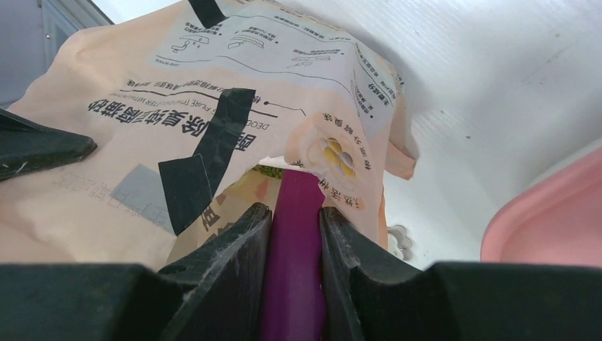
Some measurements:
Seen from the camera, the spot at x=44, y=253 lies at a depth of 4.5 in.
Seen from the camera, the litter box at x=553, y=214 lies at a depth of 6.8 in.
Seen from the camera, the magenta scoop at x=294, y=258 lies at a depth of 4.0 in.
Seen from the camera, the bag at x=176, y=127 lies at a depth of 6.1 in.
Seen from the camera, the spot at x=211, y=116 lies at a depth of 6.2 in.
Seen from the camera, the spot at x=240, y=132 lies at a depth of 5.9 in.
